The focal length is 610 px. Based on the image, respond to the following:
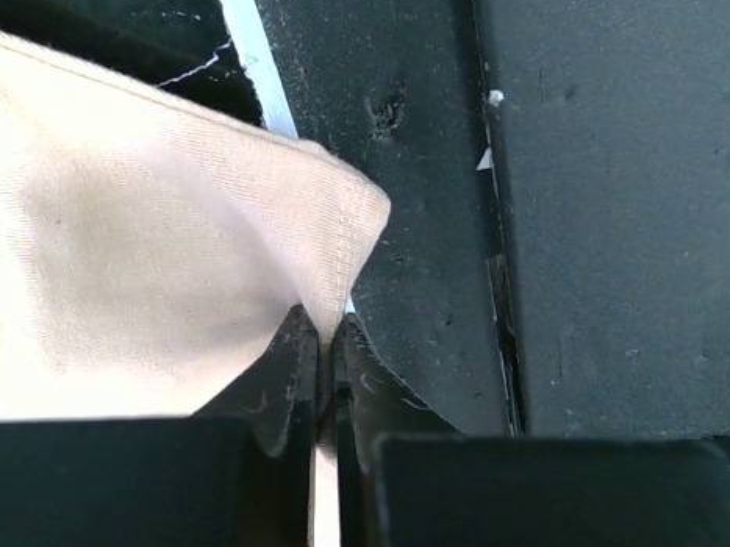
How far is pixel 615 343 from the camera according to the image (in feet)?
0.475

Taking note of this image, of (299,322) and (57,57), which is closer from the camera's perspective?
(57,57)

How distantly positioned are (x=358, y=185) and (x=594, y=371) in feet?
0.247

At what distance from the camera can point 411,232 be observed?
0.497 feet

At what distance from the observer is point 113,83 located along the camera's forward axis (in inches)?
4.37

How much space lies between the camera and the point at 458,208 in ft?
0.481

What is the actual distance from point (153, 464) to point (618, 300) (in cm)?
12.4

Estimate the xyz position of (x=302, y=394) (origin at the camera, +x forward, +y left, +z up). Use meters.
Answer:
(0.093, 0.009, -0.018)

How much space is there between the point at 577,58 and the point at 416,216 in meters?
0.056

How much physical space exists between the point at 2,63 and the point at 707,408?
0.177m

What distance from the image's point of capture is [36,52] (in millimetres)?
109

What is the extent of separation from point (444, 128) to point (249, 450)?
0.351ft

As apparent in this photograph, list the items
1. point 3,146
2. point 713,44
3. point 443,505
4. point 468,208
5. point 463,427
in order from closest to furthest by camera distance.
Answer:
point 443,505
point 713,44
point 3,146
point 468,208
point 463,427

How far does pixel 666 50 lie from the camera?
0.331 feet

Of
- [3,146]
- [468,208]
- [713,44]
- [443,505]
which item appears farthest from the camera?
[468,208]

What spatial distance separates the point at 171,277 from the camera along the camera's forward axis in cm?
13.7

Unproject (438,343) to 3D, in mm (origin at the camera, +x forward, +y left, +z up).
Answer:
(176, -21, -20)

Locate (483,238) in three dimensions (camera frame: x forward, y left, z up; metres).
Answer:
(0.152, -0.029, 0.009)

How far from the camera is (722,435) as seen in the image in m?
0.164

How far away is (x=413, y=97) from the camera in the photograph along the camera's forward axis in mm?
129

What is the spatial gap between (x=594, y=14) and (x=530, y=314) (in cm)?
6.7

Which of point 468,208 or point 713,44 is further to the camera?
point 468,208

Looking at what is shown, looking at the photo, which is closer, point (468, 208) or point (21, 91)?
point (21, 91)
